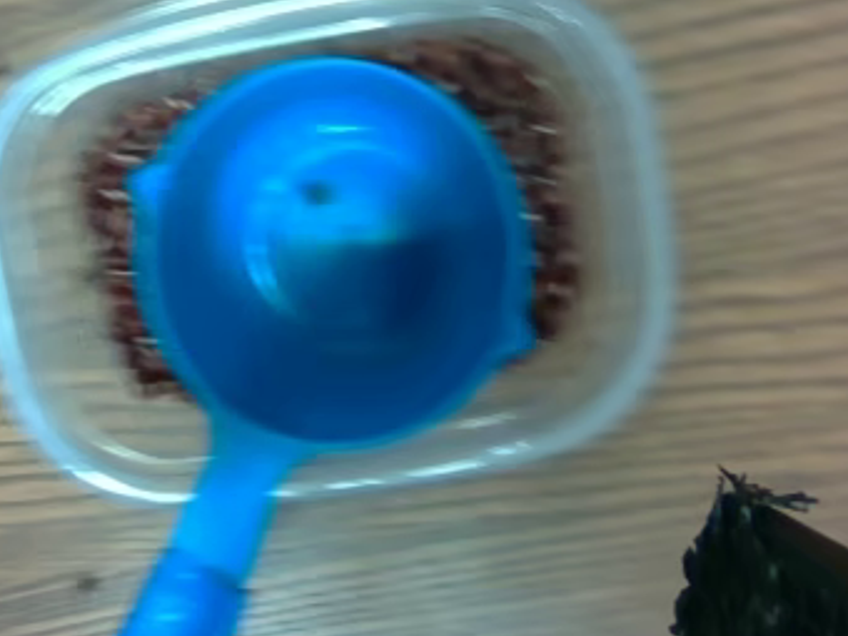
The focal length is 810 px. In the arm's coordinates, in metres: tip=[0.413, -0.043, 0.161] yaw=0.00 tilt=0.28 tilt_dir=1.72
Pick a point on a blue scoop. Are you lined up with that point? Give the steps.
Blue scoop: at (335, 240)
Where the gripper would land: (333, 288)
Offset right in the picture ≈ 0.000 m
Offset up in the picture ≈ 0.014 m
Picture right, in the arm's axes = (cos(yaw), sin(yaw)) = (cos(0.00), sin(0.00)) = (1.000, 0.000)
Picture up, in the arm's axes = (-sin(yaw), cos(yaw)) = (0.000, 1.000)
Move = offset right × picture right + offset up × picture up = 0.000 × (1.000, 0.000) + 0.014 × (0.000, 1.000) = (0.000, 0.014) m
New position = tip + move = (0.413, -0.043) + (0.000, 0.014) = (0.413, -0.029) m
Length of the move = √(0.000² + 0.014²) = 0.014 m
Lined up (within 0.02 m)? 0.014 < 0.02, so yes
